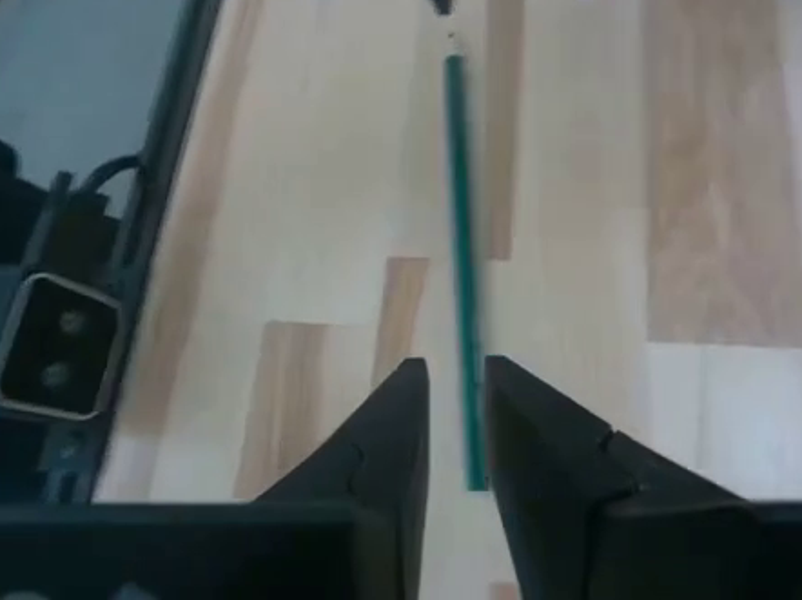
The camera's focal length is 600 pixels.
Input: Is the green pencil within 0.05 metres of the gripper's line of approach?
(a) Yes
(b) No
Output: a
Input: Along the tool's pointing axis, how far past the tip is the green pencil?
(a) 0.023 metres
(b) 0.096 metres
(c) 0.037 metres
(d) 0.060 metres
Output: b
